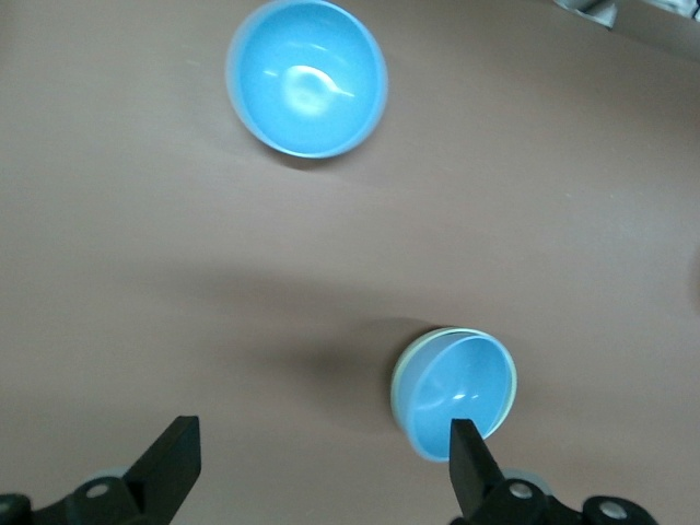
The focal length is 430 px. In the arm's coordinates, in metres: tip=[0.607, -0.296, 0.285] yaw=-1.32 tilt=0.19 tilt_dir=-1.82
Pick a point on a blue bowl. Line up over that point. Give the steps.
Blue bowl: at (464, 383)
Spot straight below the gripper: (297, 278)
Error right in the picture ≈ 0.179 m
Error up in the picture ≈ -0.123 m
Picture right, in the arm's axes = (cos(yaw), sin(yaw)) = (cos(-1.32), sin(-1.32)) = (0.248, -0.969)
Picture up, in the arm's axes = (-sin(yaw), cos(yaw)) = (0.969, 0.248)
Move = error right × picture right + error up × picture up = 0.179 × (0.248, -0.969) + (-0.123) × (0.969, 0.248) = (-0.075, -0.204) m
New position = tip + move = (0.607, -0.296) + (-0.075, -0.204) = (0.532, -0.500) m
Length of the move = √((-0.075)² + (-0.204)²) = 0.217 m
Lined up before moving (within 0.02 m)? 0.217 ≥ 0.02, so no
